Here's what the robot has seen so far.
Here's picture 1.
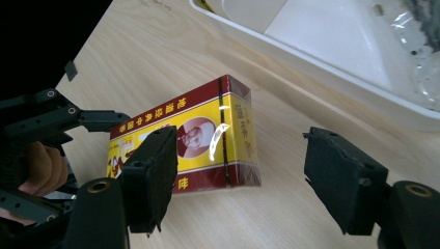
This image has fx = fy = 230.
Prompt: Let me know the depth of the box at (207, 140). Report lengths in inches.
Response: Depth: 5.1 inches.

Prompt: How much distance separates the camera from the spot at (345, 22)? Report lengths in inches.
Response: 7.2 inches or so.

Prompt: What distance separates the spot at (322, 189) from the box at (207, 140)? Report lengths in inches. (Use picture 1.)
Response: Approximately 2.5 inches.

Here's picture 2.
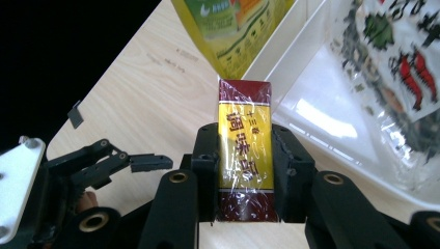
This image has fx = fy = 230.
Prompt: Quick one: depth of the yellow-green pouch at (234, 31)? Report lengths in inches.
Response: I'd say 7.3 inches.

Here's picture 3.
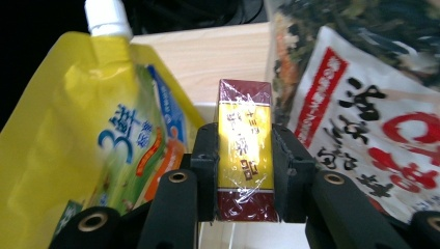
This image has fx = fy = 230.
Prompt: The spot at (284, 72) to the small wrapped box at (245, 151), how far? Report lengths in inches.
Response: approx 2.4 inches

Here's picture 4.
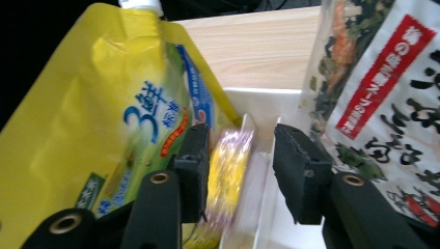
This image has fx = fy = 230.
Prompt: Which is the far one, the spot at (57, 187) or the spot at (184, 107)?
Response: The spot at (184, 107) is further.

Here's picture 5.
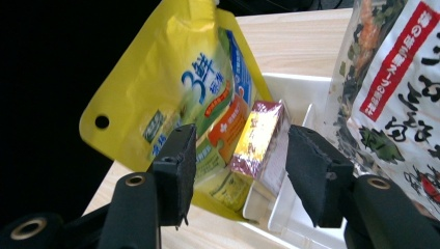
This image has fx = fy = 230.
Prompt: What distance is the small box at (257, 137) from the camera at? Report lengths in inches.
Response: I'd estimate 6.3 inches.

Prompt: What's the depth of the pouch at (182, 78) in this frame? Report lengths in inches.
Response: 5.7 inches.

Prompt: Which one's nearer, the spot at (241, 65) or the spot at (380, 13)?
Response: The spot at (380, 13).

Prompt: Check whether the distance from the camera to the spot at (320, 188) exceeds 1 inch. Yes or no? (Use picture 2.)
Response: Yes.

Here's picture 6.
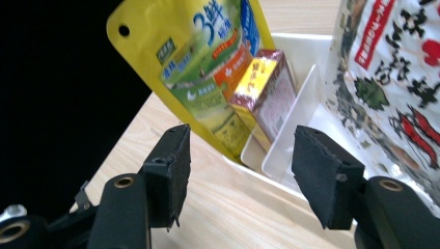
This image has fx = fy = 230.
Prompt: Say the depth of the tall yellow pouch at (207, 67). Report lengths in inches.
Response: 6.9 inches.

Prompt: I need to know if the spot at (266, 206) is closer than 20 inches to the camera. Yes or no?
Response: Yes.

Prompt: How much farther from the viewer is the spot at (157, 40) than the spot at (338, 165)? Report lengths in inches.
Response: Close to 2.7 inches.

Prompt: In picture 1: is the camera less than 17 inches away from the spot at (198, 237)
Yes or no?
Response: Yes.

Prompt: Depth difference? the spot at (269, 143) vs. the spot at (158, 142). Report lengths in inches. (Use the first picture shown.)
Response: 4.1 inches behind.

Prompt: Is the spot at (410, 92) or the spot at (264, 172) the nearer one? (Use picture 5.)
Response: That would be the spot at (410, 92).

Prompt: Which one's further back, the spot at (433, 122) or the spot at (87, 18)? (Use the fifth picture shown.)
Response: The spot at (87, 18) lies farther out.

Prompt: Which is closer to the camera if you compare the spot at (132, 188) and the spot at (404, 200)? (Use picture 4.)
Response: The spot at (132, 188) sits closer.

